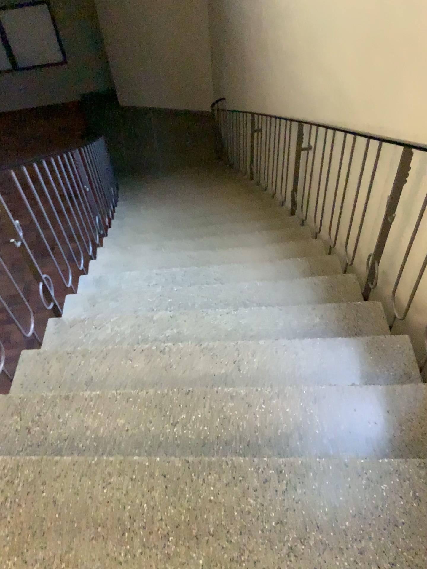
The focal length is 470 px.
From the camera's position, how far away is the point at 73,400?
1730mm

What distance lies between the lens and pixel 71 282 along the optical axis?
2.69 m

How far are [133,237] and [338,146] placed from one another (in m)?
1.70

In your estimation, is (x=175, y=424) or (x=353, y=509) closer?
(x=353, y=509)

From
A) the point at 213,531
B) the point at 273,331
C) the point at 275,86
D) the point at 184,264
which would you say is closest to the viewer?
the point at 213,531

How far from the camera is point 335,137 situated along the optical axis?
2975mm

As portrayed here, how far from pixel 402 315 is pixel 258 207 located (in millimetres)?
2629

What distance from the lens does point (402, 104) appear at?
7.14ft

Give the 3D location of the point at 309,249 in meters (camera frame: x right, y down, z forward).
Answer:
(0.66, -0.20, 3.24)

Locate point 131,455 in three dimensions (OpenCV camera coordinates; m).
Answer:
(-0.25, 0.55, 1.47)

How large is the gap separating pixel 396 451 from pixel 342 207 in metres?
1.64

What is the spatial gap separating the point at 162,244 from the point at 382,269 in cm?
176

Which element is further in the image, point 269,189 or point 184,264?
point 269,189

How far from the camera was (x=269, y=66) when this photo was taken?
4.34 meters

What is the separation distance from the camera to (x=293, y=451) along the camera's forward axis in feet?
4.87

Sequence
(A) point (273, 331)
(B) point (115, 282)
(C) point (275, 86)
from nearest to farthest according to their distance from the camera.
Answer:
1. (A) point (273, 331)
2. (B) point (115, 282)
3. (C) point (275, 86)

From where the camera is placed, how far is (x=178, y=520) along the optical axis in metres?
1.24

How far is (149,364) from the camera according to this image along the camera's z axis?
1.96 metres

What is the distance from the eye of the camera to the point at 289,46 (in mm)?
3717

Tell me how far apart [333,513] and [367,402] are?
1.57ft

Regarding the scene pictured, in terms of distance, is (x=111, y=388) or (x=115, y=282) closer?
(x=111, y=388)

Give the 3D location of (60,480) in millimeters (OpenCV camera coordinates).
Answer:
(-426, 563, 1324)

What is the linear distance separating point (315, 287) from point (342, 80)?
1.25m
